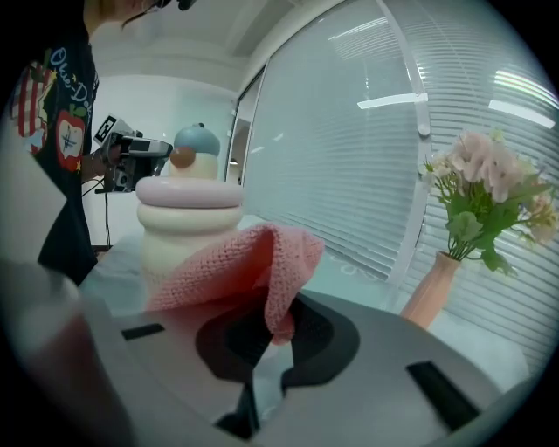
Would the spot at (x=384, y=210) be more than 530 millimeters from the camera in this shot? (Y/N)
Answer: N
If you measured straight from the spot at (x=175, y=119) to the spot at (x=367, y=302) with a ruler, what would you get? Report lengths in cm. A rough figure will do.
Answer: It's about 230 centimeters.
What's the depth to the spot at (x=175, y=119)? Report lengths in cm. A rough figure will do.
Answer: That's 114 centimeters.
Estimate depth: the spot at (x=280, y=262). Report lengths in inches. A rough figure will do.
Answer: Roughly 3 inches from the viewpoint.
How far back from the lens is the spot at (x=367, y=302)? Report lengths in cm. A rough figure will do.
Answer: It's about 21 centimeters away.
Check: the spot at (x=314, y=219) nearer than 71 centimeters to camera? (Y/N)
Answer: Y
